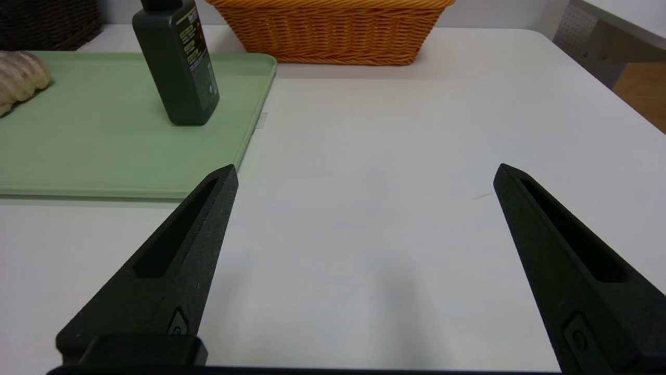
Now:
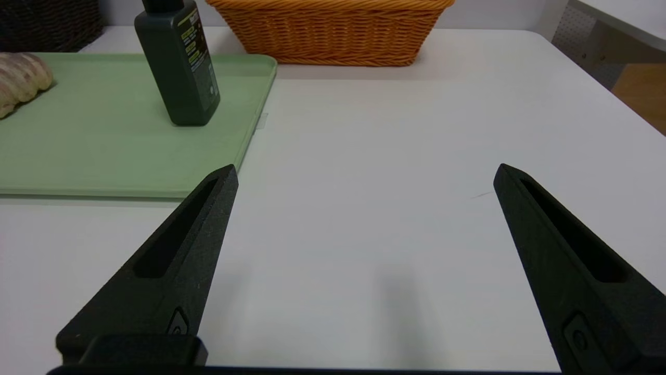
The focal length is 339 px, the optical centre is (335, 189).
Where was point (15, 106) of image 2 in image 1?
[13, 105]
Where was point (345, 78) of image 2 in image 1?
[345, 77]
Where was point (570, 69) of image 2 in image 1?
[571, 68]
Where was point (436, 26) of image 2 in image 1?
[437, 25]
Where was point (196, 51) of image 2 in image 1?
[195, 50]
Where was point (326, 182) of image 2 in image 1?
[326, 183]
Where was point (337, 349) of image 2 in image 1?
[337, 352]
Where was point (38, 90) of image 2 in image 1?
[36, 89]
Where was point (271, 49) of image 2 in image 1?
[270, 48]
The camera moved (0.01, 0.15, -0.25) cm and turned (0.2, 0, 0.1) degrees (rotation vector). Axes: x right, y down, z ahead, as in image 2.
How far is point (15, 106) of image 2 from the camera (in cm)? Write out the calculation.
In image 1: (13, 105)
Lens distortion: small
With the camera's turn undone = (13, 105) rotated by (-0.2, 0, -0.1) degrees = (13, 107)
Disparity in x = 13 - 15 = -2 px, too small to triangulate
Depth ≈ 37.1 cm
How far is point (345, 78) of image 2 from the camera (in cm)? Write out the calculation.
In image 1: (345, 77)
Lens distortion: small
With the camera's turn undone = (345, 77) rotated by (-0.2, 0, -0.1) degrees = (345, 78)
Disparity in x = 345 - 345 = 0 px, too small to triangulate
Depth ≈ 43.0 cm
